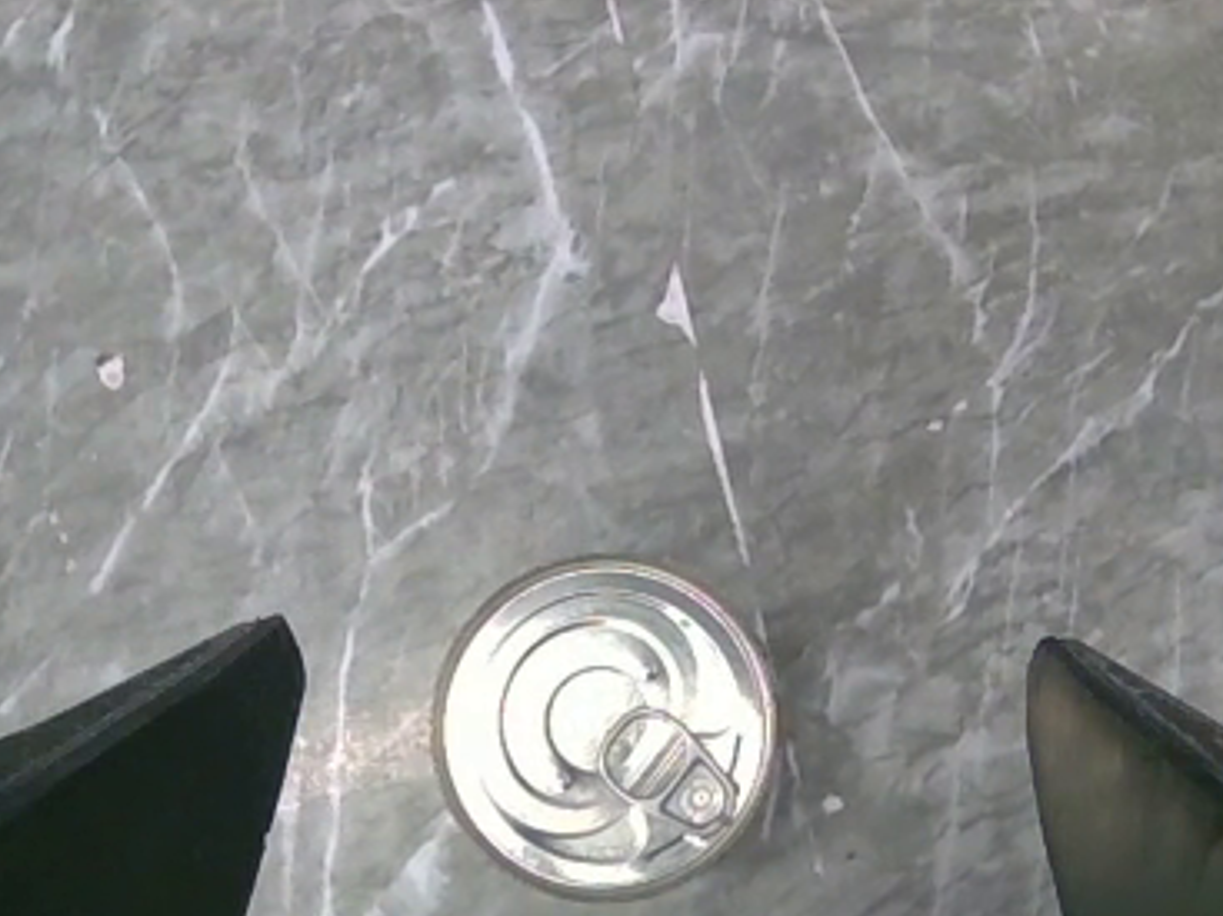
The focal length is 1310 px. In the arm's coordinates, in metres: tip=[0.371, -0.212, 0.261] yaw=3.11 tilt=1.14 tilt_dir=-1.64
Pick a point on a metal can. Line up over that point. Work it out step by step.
Metal can: pixel (604, 717)
Where the gripper would land: (635, 751)
Gap right in the picture ≈ -0.007 m
Gap up in the picture ≈ 0.007 m
Picture right, in the arm's axes = (cos(yaw), sin(yaw)) = (cos(3.11), sin(3.11)) = (-1.000, 0.032)
Picture up, in the arm's axes = (-sin(yaw), cos(yaw)) = (-0.032, -1.000)
Move = gap right × picture right + gap up × picture up = -0.007 × (-1.000, 0.032) + 0.007 × (-0.032, -1.000) = (0.007, -0.007) m
Goal = tip + move = (0.371, -0.212) + (0.007, -0.007) = (0.378, -0.219) m
Length of the move = √(0.007² + (-0.007)²) = 0.010 m
Lined up already (within 0.02 m)? 0.010 < 0.02, so yes
